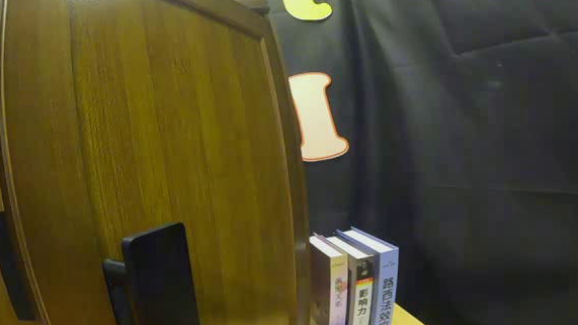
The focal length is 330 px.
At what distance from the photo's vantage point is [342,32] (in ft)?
3.339

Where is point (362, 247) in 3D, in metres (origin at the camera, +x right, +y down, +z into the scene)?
(0.085, 0.100, 0.342)

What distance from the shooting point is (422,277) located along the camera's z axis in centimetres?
82.1

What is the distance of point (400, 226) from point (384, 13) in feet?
2.365

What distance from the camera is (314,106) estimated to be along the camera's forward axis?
978 mm

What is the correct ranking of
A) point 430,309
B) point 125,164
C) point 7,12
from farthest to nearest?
point 430,309, point 125,164, point 7,12

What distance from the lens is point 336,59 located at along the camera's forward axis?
1.004 m

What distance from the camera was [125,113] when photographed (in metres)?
0.129

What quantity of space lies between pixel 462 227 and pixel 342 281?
0.567 m

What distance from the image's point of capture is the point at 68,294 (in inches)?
3.45

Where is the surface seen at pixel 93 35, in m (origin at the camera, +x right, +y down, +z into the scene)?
(-0.080, -0.069, 0.117)

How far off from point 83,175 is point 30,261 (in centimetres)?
4.3

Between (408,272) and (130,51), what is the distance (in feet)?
3.076

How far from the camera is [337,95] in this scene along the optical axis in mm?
988

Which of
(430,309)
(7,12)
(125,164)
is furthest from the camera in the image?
(430,309)

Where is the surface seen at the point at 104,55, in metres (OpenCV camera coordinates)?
(-0.077, -0.058, 0.122)

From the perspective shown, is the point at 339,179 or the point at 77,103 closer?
the point at 77,103

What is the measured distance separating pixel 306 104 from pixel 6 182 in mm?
935

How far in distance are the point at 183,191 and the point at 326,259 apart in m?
0.231

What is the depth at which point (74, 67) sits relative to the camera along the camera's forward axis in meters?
0.107

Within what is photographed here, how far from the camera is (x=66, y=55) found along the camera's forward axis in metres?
0.102

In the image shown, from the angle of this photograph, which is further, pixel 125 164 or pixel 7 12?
pixel 125 164

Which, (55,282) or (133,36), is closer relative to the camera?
(55,282)
